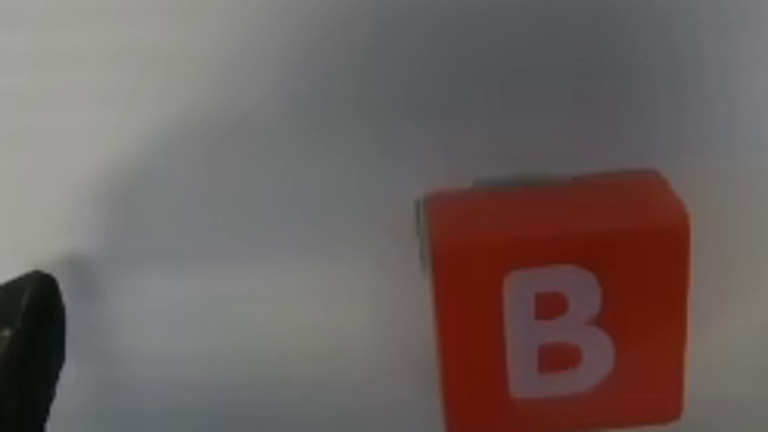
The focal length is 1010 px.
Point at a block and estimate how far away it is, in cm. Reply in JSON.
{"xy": [555, 253], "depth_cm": 11.4}
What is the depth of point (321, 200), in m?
0.128
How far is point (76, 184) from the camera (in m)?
0.127
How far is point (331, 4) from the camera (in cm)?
11.7
